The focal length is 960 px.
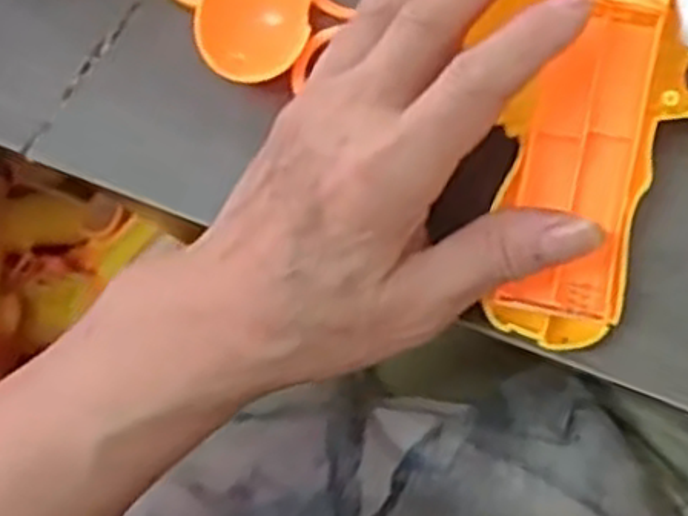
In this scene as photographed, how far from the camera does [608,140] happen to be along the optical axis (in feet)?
0.93

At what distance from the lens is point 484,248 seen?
0.26m

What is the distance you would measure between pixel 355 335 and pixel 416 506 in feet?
0.36

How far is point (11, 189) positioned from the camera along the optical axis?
74.7 cm

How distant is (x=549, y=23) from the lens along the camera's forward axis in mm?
250

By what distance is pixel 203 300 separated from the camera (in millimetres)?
276

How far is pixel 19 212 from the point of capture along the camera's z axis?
2.431 feet

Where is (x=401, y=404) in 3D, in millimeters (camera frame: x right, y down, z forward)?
(26, 59, 403)

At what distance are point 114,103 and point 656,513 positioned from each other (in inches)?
9.31

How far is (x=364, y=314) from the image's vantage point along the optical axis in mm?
260

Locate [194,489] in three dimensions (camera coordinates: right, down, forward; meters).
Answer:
(-0.053, 0.089, 0.406)

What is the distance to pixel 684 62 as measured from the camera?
0.890 ft

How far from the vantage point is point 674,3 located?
0.27 meters

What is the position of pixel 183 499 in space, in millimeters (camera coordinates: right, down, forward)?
(-57, 92, 402)

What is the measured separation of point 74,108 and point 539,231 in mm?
166

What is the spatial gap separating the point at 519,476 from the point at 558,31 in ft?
0.59

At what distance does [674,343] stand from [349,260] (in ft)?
0.35
